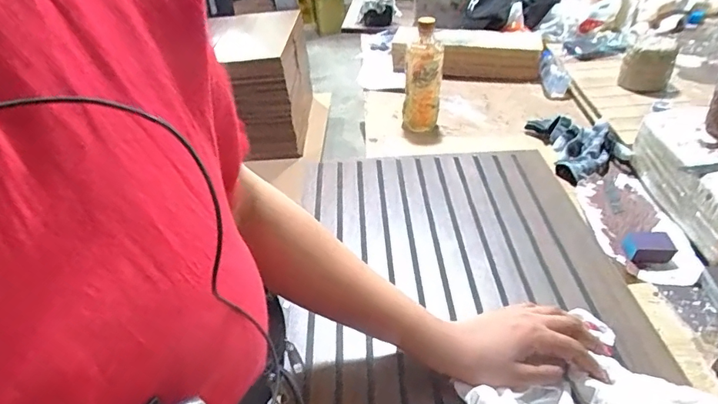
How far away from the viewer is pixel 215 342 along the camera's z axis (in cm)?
20.2

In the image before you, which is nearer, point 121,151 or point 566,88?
point 121,151

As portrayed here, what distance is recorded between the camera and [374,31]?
1436mm

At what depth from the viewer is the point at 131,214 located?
178mm

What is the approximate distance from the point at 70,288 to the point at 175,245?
43mm

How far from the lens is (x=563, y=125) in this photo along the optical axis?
34.47 inches

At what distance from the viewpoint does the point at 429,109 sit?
944 mm

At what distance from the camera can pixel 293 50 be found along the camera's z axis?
273.6cm

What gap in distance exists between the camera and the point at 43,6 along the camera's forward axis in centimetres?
16.0

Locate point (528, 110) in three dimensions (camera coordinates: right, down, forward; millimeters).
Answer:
(378, -204, 1059)

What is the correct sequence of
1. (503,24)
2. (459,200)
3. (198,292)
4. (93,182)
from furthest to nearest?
(503,24) > (459,200) > (198,292) > (93,182)

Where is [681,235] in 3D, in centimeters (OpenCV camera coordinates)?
(46.9, 4.9, 68.7)

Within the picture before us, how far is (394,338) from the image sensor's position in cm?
44.8

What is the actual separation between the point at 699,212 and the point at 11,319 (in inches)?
29.34

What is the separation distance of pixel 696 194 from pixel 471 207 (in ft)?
0.982

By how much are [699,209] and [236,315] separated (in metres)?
0.661

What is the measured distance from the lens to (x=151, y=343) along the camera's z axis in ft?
0.577

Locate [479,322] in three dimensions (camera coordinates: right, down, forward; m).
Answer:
(0.123, 0.124, 0.485)

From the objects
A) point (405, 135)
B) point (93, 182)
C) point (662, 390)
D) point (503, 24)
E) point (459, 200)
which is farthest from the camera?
point (503, 24)

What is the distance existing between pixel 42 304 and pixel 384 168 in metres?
0.680

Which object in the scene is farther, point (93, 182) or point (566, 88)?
point (566, 88)

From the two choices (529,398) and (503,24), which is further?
(503,24)
